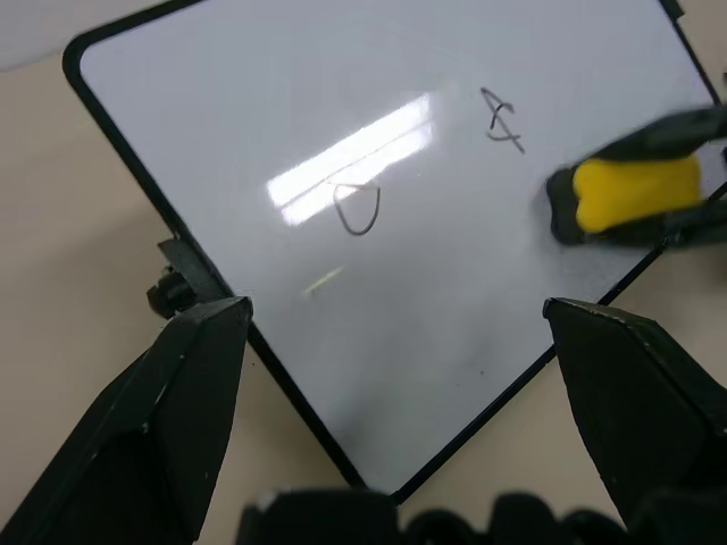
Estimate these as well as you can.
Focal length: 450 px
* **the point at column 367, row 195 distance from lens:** 17.6cm
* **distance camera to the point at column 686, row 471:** 6.2cm
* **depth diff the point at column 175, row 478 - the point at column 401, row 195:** -11.7cm
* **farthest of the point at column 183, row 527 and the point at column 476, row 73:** the point at column 476, row 73
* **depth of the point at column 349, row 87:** 17.4cm
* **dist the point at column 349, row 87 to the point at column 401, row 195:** 4.7cm
